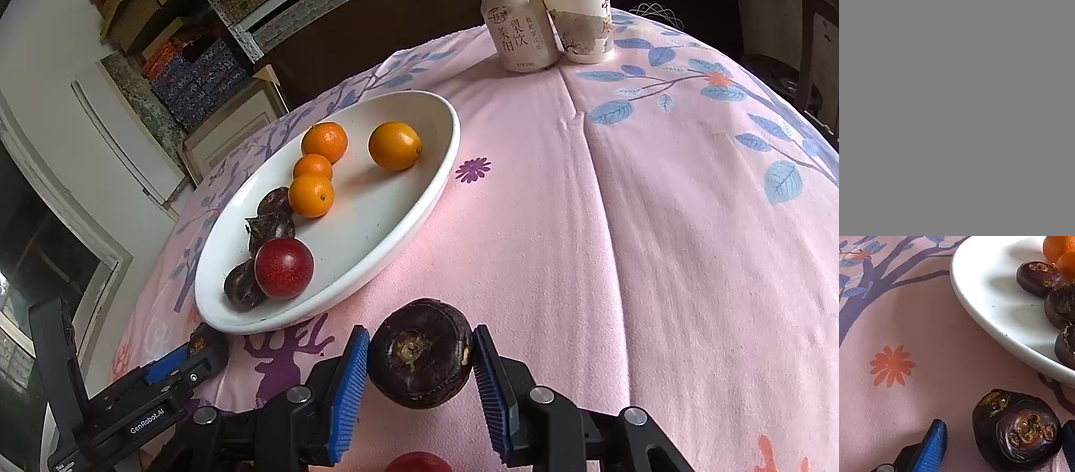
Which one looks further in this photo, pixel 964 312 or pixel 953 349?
pixel 964 312

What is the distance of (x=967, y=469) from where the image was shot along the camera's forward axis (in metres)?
0.11

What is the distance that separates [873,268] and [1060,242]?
20.7 centimetres

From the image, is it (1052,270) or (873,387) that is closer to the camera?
(873,387)

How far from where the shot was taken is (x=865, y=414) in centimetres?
13.3

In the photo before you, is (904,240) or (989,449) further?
(904,240)

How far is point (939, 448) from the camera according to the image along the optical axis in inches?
4.14

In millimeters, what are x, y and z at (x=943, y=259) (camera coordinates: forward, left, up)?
(250, 18, 104)

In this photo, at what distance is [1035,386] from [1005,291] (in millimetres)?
95

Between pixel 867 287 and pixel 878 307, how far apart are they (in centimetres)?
4.3

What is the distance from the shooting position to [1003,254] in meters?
0.23

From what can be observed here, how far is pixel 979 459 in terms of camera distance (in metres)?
0.11

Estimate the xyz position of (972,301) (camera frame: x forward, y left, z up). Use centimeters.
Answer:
(13.9, -0.8, 3.1)

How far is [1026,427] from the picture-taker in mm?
100

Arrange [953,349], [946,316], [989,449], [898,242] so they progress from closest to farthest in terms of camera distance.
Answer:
[989,449]
[953,349]
[946,316]
[898,242]

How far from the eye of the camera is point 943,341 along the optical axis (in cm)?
16.9

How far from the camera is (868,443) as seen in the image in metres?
0.12

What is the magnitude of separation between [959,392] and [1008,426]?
0.05m

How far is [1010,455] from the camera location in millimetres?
95

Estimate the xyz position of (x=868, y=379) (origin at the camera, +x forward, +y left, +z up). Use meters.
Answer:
(0.150, 0.060, -0.016)

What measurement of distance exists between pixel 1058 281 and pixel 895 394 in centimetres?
15.6

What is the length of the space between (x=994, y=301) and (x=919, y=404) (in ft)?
0.33

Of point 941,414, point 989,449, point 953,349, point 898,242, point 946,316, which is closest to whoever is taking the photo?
point 989,449
